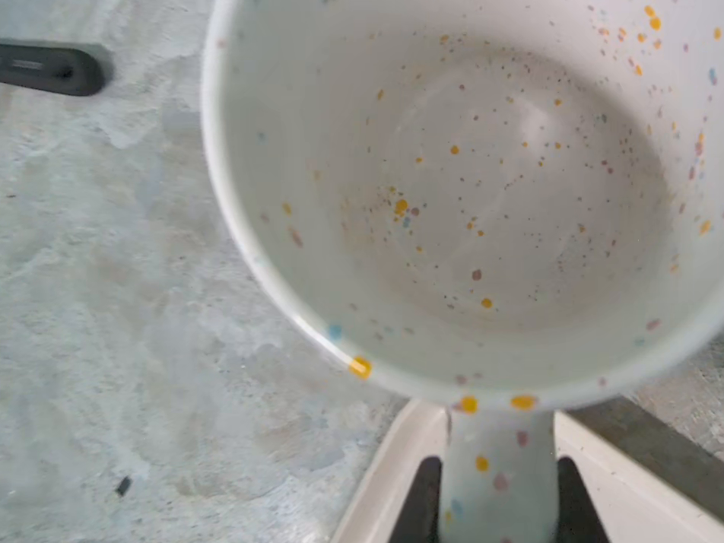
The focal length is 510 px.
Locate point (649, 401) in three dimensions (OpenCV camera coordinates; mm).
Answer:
(93, 40, 156)

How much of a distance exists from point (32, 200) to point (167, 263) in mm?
90

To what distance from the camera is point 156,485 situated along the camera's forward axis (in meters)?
0.243

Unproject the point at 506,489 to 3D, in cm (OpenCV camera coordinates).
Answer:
(2.2, 2.9, 7.7)

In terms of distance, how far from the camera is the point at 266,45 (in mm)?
86

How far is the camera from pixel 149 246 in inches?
10.20

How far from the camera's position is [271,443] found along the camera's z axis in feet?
0.722

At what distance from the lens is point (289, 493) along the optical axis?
0.703 feet

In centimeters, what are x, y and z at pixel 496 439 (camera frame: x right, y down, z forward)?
(2.1, 2.3, 7.9)

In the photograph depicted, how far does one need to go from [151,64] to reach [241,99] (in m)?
0.219

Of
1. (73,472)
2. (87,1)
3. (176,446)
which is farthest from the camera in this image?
(87,1)

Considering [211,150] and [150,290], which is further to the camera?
[150,290]

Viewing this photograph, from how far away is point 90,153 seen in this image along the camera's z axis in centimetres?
28.3

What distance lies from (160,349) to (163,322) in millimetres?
10

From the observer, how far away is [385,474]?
18.8 centimetres

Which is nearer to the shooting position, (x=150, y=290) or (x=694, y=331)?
(x=694, y=331)

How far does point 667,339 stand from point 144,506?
229mm

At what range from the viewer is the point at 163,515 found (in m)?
0.239

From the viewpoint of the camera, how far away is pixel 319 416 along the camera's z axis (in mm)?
211

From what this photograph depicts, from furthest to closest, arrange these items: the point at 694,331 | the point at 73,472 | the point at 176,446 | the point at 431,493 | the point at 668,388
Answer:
the point at 73,472 → the point at 176,446 → the point at 668,388 → the point at 431,493 → the point at 694,331

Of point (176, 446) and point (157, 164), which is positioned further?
point (157, 164)

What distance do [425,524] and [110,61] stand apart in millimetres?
278

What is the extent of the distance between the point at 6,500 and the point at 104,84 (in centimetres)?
17.6
